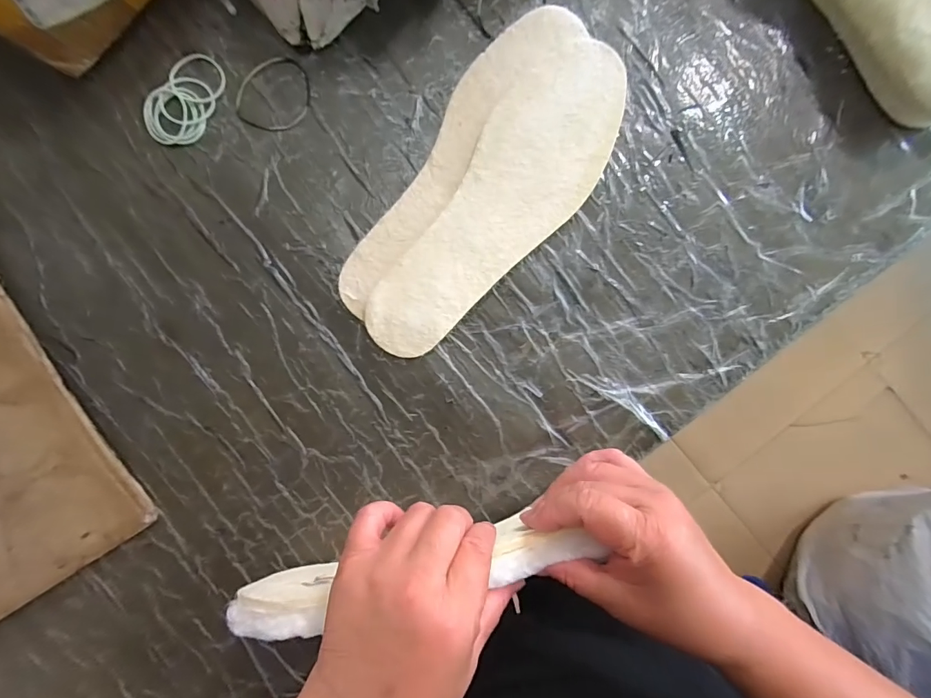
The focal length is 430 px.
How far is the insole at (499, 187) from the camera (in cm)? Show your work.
Endpoints: (610, 48), (404, 358)
Real size ≈ 28.8 cm
Size in the image = √((610 − 404)² + (358 − 48)²) = 372 px
Depth = focal length × real size ÷ size in the image = 430 × 28.8 ÷ 372 = 33.3 cm
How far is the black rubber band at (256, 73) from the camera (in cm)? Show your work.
Endpoints: (236, 95), (311, 95)
Real size ≈ 6.1 cm
Size in the image = 311 − 236 = 75 px
Depth = focal length × real size ÷ size in the image = 430 × 6.1 ÷ 75 = 35.0 cm
